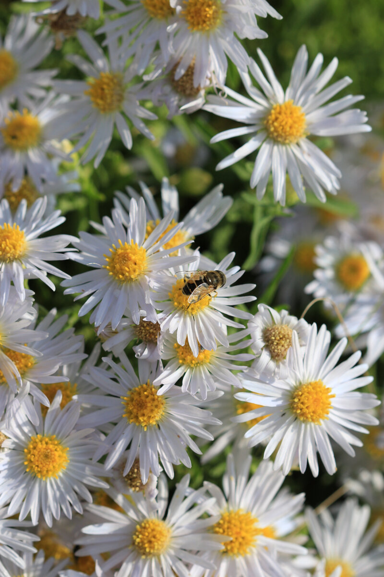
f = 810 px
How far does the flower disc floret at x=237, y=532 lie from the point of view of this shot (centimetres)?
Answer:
about 17.6 centimetres
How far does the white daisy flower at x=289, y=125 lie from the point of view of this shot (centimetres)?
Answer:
about 18.3 centimetres
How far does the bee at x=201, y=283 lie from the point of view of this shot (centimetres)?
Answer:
about 16.2 centimetres
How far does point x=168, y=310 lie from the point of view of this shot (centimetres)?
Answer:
about 16.6 centimetres
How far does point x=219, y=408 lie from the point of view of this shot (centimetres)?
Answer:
about 18.4 centimetres
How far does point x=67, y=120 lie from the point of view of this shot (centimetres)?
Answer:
about 19.7 centimetres
